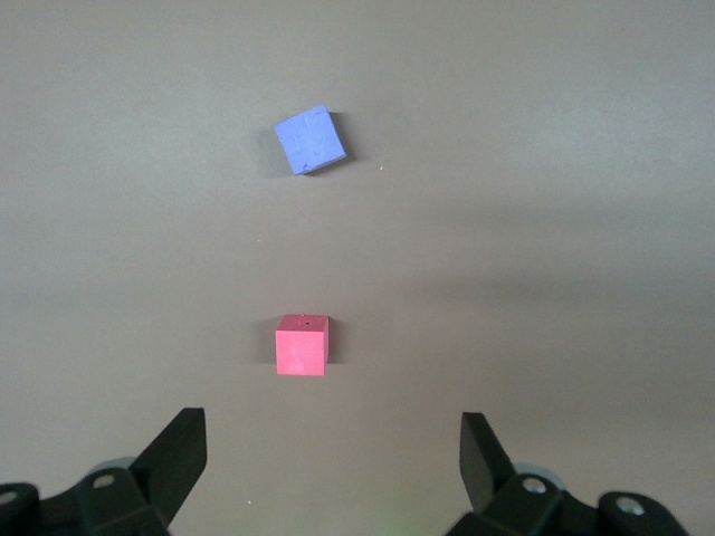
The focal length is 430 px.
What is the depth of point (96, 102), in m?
0.527
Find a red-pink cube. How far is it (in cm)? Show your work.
Position in the image: (302, 334)
Edges: (302, 315), (302, 374)
Span in the image = 374 − 315 = 59 px
Real span ≈ 7.7 cm
Depth = focal length × real span / span in the image = 430 × 7.7 / 59 = 56.1 cm
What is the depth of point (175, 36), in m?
0.509
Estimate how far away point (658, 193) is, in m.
0.544
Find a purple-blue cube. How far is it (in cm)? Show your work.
Position in the image: (308, 139)
Edges: (299, 114), (321, 166)
Span in the image = √((321 − 299)² + (166 − 114)²) = 56 px
Real span ≈ 6.1 cm
Depth = focal length × real span / span in the image = 430 × 6.1 / 56 = 46.8 cm
